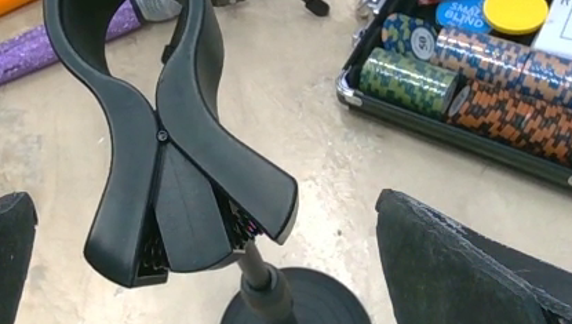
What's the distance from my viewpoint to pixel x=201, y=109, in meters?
The depth is 0.14 m.

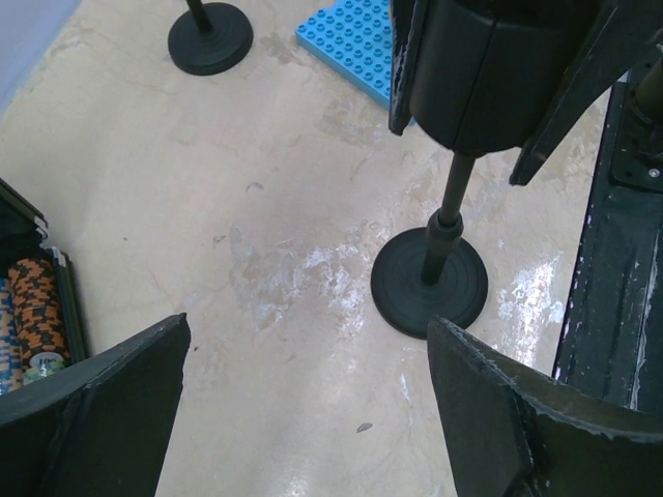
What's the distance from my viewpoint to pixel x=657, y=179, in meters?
The depth is 0.43 m.

